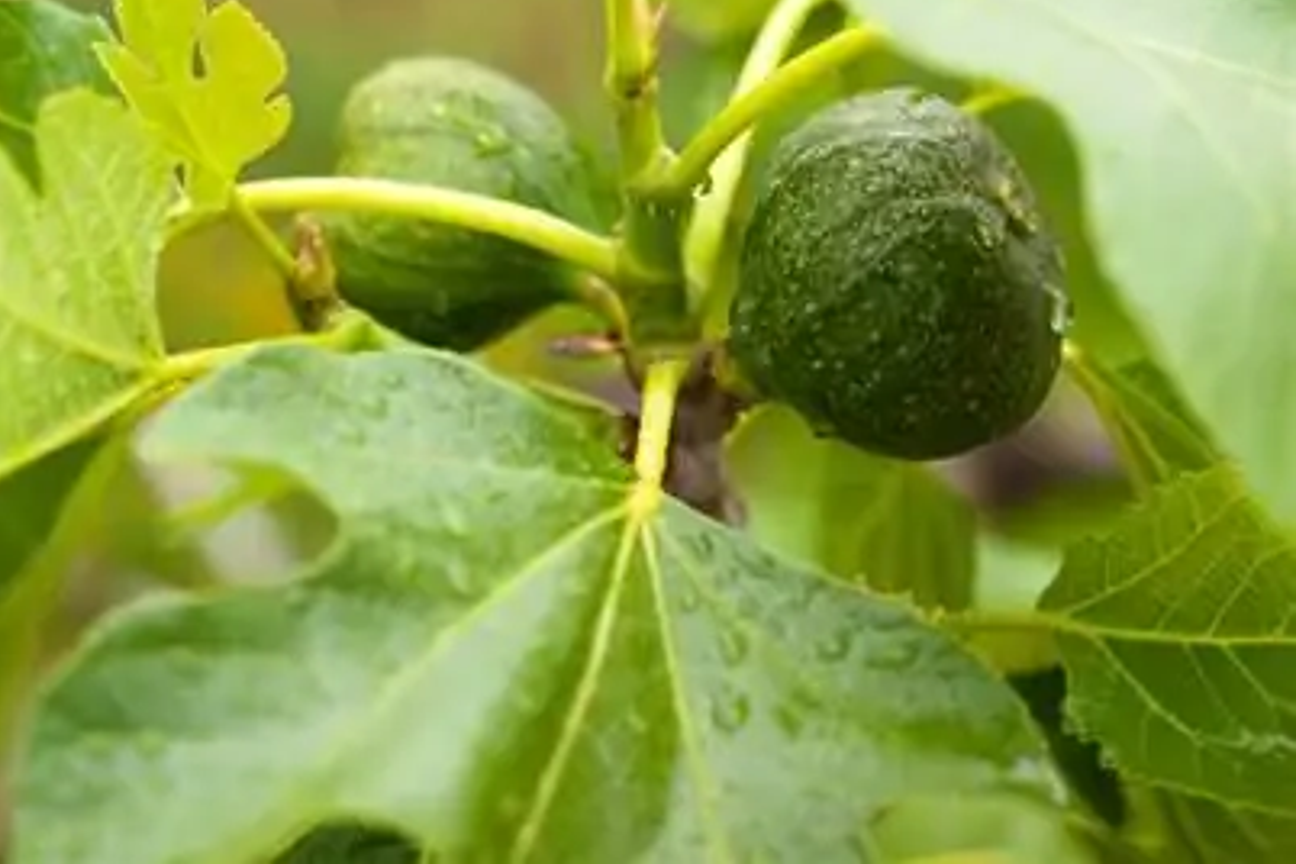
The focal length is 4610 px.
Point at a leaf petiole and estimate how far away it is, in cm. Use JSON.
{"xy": [739, 146], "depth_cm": 60.7}
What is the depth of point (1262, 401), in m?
0.477
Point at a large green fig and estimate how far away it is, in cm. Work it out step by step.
Location: (901, 282)
Edge pixels: (849, 101), (949, 456)
Size in the image = sqrt((949 - 849)^2 + (456 - 101)^2) = 369 px
Actual size ≈ 4.4 cm
Depth = focal length * actual size / size in the image = 4610 * 4.4 / 369 = 55.0 cm
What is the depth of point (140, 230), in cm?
52.6
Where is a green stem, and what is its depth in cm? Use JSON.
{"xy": [643, 162], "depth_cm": 58.1}
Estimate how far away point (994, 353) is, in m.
0.550
